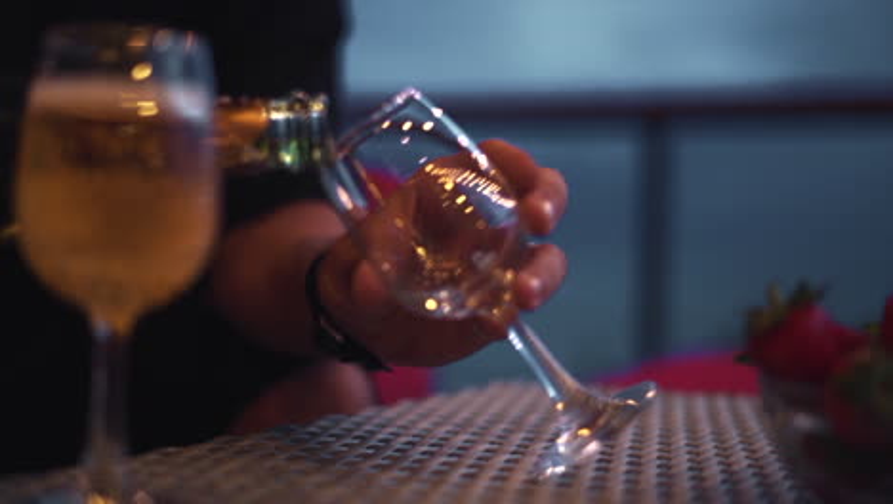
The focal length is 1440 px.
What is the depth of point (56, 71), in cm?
58.6
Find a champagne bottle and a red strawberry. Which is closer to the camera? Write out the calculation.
Champagne bottle: at (271, 134), depth: about 74.0 cm
Red strawberry: at (798, 336), depth: about 59.9 cm
Comparison: 59.9 < 74.0
Closer: red strawberry
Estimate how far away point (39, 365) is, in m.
0.968
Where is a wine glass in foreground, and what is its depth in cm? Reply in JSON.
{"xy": [456, 249], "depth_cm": 70.0}
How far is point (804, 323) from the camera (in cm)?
60.0
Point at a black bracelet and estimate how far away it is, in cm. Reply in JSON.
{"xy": [332, 331], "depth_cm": 86.9}
